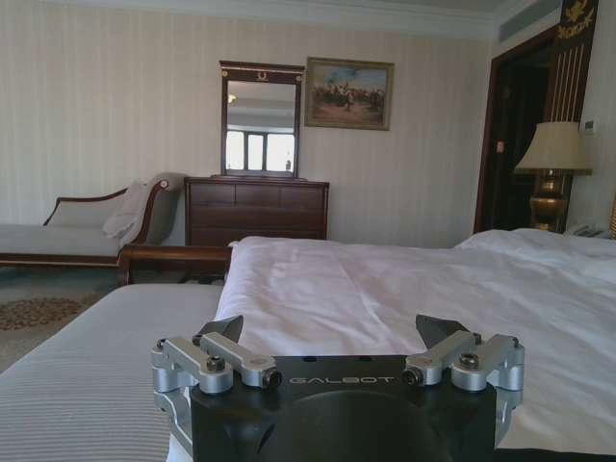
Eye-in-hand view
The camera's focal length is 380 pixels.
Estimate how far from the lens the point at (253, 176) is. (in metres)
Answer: about 3.409 metres
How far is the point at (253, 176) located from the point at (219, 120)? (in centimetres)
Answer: about 57.9 centimetres
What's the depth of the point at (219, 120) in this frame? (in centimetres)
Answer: about 338.0 centimetres
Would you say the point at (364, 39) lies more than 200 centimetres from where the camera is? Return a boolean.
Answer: true
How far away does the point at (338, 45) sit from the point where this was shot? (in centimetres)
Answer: about 339.9 centimetres
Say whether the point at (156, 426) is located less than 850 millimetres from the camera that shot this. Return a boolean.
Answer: true
